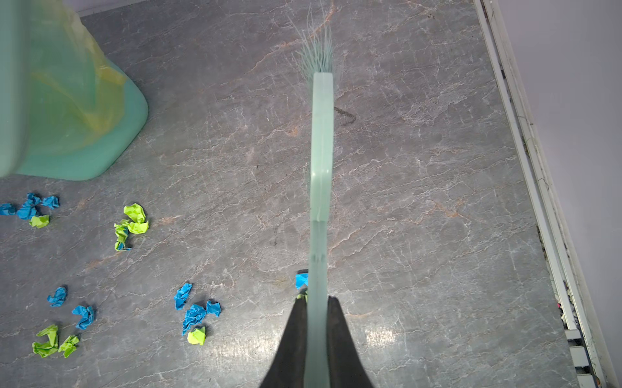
Q: distance between pixel (x=362, y=65) and pixel (x=226, y=120)?
[a] 5 inches
[b] 9 inches
[c] 7 inches
[d] 13 inches
[b]
Are the camera and pixel (x=111, y=145) separated by more than 20 inches?
[a] No
[b] Yes
[a]
Which of pixel (x=535, y=239) or pixel (x=175, y=263) is the shorter distance from the camera?
[a] pixel (x=535, y=239)
[b] pixel (x=175, y=263)
[a]
What is the depth value of pixel (x=167, y=240)?
[a] 7 inches
[b] 14 inches
[b]
Tell me how far it is between pixel (x=535, y=239) and pixel (x=167, y=240).
[a] 111 inches
[b] 36 inches
[c] 63 inches
[d] 21 inches
[d]
